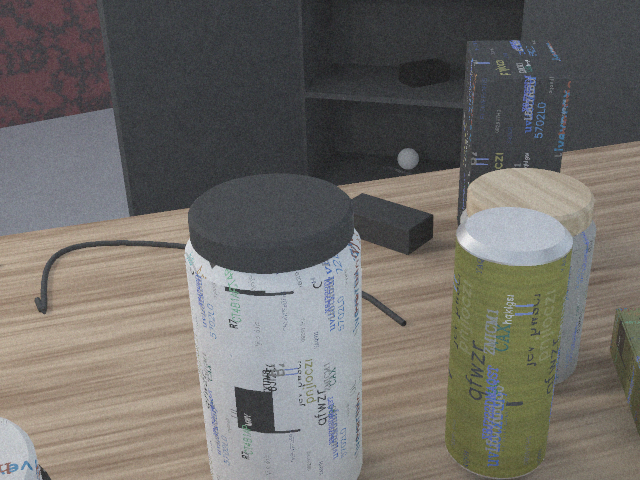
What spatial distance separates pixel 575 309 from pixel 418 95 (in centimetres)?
96.4

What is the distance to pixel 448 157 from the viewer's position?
5.223ft

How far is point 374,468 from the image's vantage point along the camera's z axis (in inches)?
17.25

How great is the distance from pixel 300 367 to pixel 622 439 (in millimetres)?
201

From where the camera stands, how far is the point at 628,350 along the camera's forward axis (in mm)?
480

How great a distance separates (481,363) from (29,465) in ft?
0.71

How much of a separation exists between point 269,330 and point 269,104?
1.06 m

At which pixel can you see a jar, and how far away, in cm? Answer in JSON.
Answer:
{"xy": [278, 327], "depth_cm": 35.2}

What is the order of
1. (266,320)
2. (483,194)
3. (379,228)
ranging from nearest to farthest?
(266,320)
(483,194)
(379,228)

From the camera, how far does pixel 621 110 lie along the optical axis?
49.90 inches

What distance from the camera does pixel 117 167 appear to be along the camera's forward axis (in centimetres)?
255.7

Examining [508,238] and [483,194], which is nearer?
[508,238]

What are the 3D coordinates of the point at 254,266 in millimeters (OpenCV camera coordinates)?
(-27, 11, 342)

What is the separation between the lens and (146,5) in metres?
1.15

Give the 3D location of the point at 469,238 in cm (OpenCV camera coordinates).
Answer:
(6.8, -0.1, 37.9)

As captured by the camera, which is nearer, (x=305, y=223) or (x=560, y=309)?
(x=305, y=223)

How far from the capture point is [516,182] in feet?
1.56

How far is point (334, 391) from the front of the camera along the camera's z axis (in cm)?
38.0
